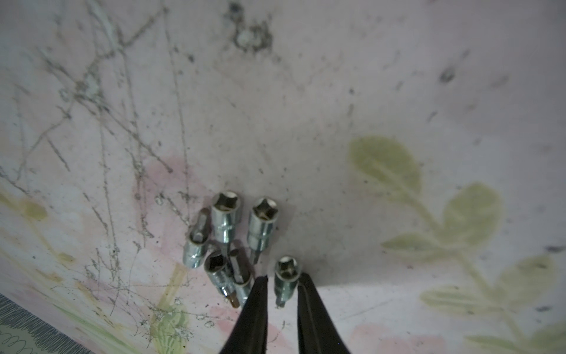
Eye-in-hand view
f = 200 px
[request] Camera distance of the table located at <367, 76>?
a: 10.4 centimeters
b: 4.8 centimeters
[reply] b: 4.8 centimeters
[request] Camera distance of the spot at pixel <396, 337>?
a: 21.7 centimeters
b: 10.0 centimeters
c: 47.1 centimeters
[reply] b: 10.0 centimeters
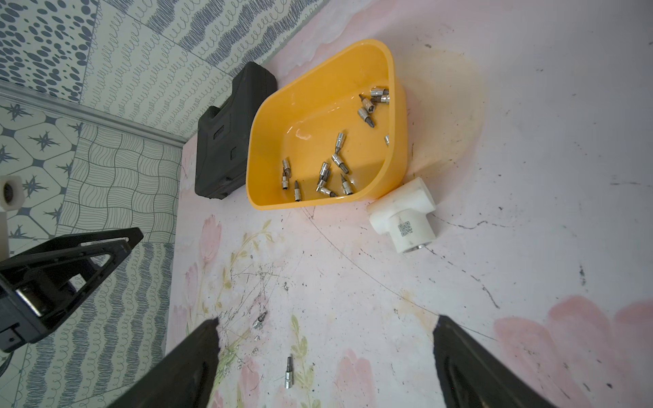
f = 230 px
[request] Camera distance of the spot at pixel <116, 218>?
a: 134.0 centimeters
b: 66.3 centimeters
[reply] b: 66.3 centimeters
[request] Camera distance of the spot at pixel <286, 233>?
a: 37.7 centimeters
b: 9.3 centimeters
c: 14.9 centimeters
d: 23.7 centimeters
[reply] a: 37.7 centimeters
